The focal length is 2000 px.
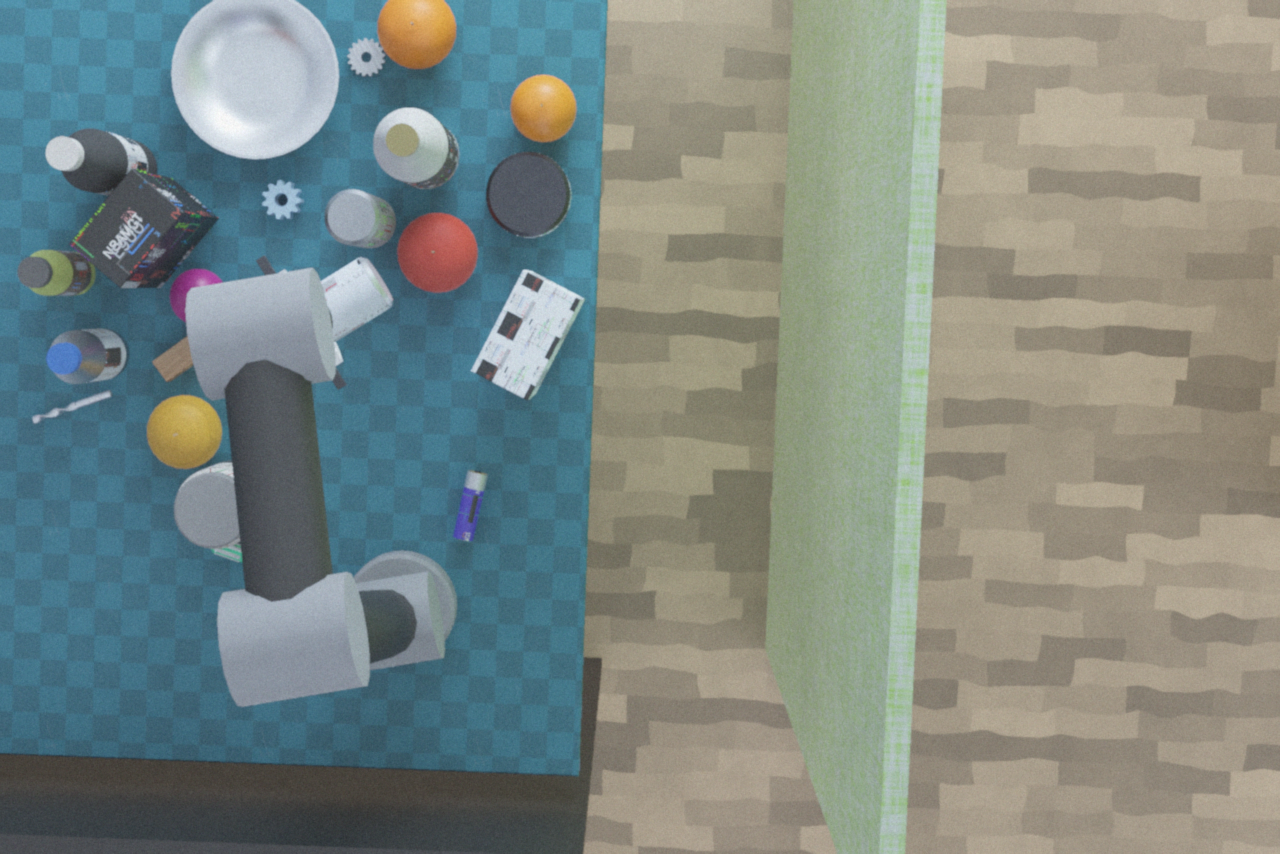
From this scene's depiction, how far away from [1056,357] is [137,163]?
1.452 meters

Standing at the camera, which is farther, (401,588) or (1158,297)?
(1158,297)

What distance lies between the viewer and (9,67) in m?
2.023

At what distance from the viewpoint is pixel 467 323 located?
6.696 ft

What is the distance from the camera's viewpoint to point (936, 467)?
9.521 ft

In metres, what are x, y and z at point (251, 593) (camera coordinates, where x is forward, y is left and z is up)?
(1.464, 0.285, -0.122)

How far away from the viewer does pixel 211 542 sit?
1939 millimetres

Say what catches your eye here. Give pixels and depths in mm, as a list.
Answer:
- bottle (98, 159): 1857 mm

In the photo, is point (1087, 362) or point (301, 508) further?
point (1087, 362)

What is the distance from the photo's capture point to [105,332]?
200.0 centimetres

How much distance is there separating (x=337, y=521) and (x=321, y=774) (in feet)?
0.995

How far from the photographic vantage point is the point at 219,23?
6.573 feet

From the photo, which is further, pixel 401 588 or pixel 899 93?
pixel 401 588

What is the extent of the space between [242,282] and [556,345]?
1.464 ft

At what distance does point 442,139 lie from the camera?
1.884m

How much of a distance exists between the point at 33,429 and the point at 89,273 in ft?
0.572

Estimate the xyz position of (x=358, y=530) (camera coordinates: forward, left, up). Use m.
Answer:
(2.055, 0.290, -0.107)

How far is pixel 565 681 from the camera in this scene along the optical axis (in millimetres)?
2066
